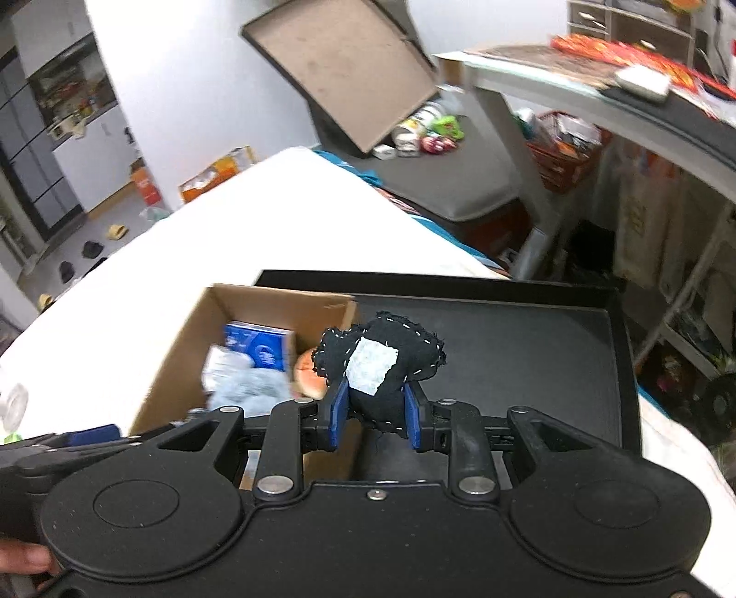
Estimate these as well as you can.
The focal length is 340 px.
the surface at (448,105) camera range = 78 cm
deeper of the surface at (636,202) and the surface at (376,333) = the surface at (636,202)
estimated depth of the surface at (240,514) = 5 cm
